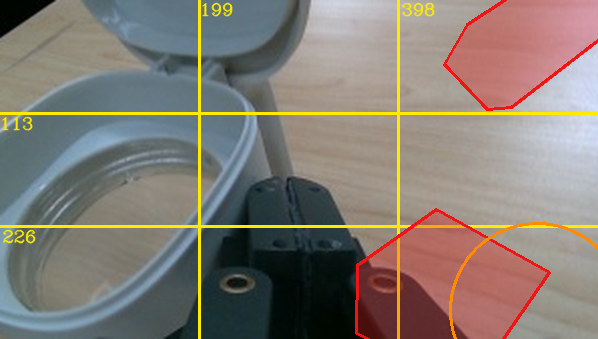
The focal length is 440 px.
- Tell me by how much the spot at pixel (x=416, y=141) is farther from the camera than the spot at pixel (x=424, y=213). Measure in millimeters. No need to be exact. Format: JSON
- {"estimate_mm": 33}
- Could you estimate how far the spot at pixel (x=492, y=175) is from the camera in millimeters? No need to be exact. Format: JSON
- {"estimate_mm": 214}
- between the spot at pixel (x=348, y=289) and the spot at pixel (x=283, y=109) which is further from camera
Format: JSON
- {"estimate": "spot at pixel (x=283, y=109)"}
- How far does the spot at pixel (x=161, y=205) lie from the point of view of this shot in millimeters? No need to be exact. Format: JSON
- {"estimate_mm": 226}
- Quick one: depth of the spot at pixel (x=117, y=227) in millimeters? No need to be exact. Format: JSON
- {"estimate_mm": 218}
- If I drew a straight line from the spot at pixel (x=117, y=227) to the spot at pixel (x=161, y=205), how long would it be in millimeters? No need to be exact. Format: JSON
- {"estimate_mm": 25}
